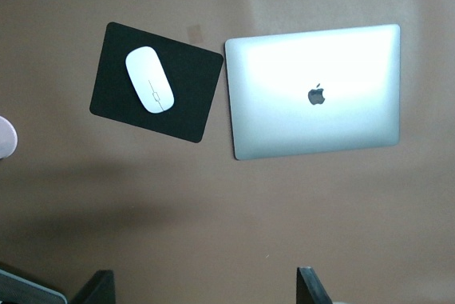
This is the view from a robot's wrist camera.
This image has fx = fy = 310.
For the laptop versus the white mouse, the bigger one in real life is the laptop.
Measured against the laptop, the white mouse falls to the left in the image.
